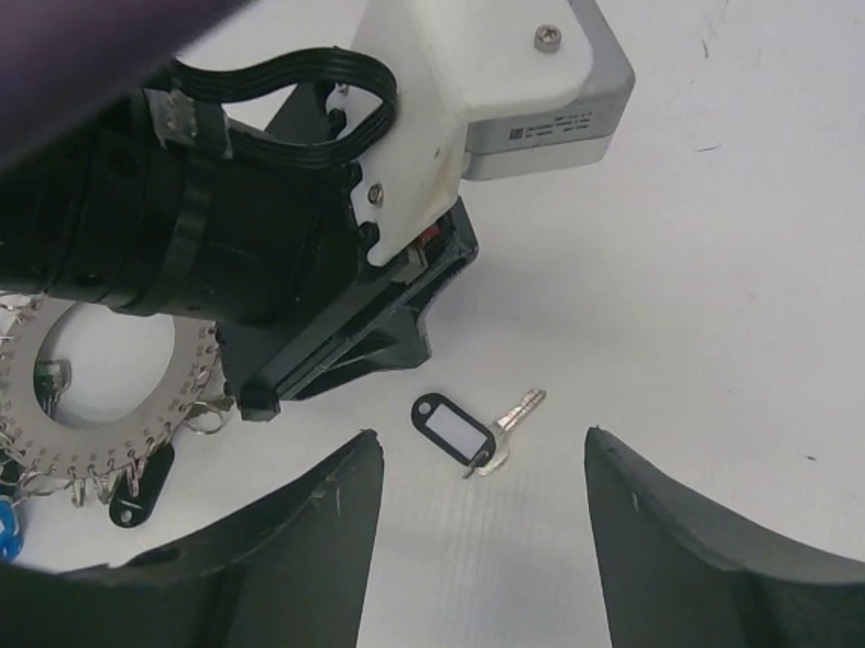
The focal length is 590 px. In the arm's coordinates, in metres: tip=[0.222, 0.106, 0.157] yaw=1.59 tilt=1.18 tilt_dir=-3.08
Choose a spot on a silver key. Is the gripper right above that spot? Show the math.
Silver key: at (510, 421)
Where the gripper would land: (523, 495)
Error right in the image ≈ -0.006 m
Error up in the image ≈ 0.037 m
Image right, in the arm's axes = (cos(yaw), sin(yaw)) = (cos(1.59), sin(1.59)) = (-0.019, 1.000)
Image up, in the arm's axes = (-sin(yaw), cos(yaw)) = (-1.000, -0.019)
Move = error right × image right + error up × image up = -0.006 × (-0.019, 1.000) + 0.037 × (-1.000, -0.019) = (-0.037, -0.007) m
New position = tip + move = (0.222, 0.106) + (-0.037, -0.007) = (0.185, 0.099) m
Length of the move = √((-0.037)² + (-0.007)²) = 0.038 m
Lined up (within 0.02 m)? 0.038 ≥ 0.02, so no
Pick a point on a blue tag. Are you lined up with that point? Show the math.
Blue tag: at (11, 539)
Where the gripper would land: (523, 495)
Error right in the image ≈ -0.273 m
Error up in the image ≈ -0.020 m
Image right, in the arm's axes = (cos(yaw), sin(yaw)) = (cos(1.59), sin(1.59)) = (-0.019, 1.000)
Image up, in the arm's axes = (-sin(yaw), cos(yaw)) = (-1.000, -0.019)
Move = error right × image right + error up × image up = -0.273 × (-0.019, 1.000) + (-0.020) × (-1.000, -0.019) = (0.025, -0.273) m
New position = tip + move = (0.222, 0.106) + (0.025, -0.273) = (0.247, -0.167) m
Length of the move = √(0.025² + (-0.273)²) = 0.274 m
Lined up (within 0.02 m)? 0.274 ≥ 0.02, so no
